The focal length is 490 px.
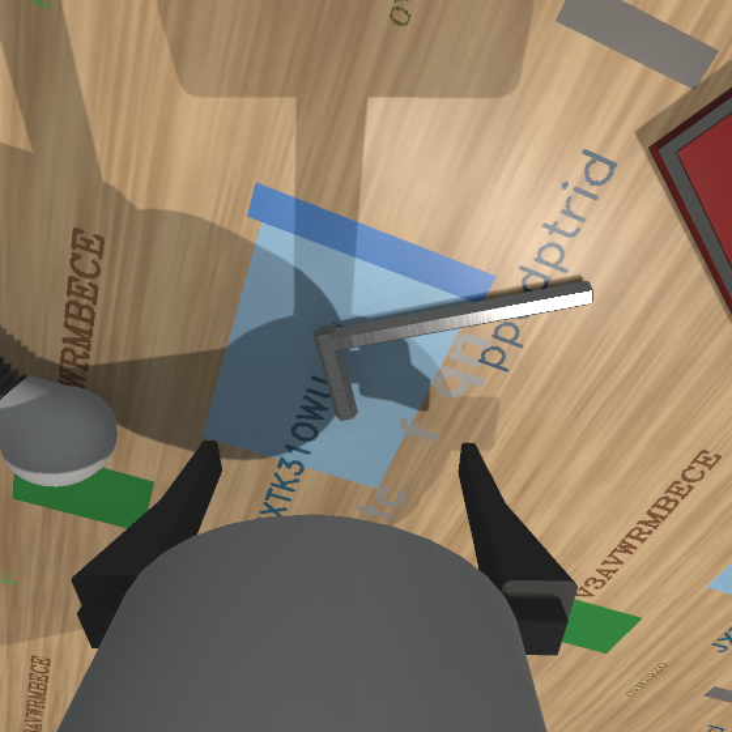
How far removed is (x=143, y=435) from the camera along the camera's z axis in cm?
18.5

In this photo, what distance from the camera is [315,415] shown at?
18.0cm

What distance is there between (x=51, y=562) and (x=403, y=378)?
0.180 m

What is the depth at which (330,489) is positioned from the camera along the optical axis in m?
0.197

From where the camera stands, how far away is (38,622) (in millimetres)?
238

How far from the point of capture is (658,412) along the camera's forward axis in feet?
0.584

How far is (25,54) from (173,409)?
112 millimetres

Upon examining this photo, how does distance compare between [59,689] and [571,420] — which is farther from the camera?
[59,689]

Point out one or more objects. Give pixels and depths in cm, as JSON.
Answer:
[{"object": "hex key", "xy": [428, 323], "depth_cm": 15.5}, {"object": "bulb", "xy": [52, 429], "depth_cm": 15.0}]

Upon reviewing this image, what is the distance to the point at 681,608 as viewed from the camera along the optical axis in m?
0.230

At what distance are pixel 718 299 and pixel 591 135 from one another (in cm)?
7.0

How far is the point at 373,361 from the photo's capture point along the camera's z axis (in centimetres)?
16.9

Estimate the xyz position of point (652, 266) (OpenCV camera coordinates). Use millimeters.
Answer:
(89, -31, 153)

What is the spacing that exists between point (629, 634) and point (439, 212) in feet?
0.744

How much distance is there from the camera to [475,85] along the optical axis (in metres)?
0.130

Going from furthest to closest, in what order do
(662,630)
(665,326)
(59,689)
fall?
(59,689) > (662,630) > (665,326)

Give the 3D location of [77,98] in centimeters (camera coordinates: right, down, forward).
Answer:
(-7.8, -7.2, 13.2)

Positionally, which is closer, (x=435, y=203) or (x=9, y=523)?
(x=435, y=203)
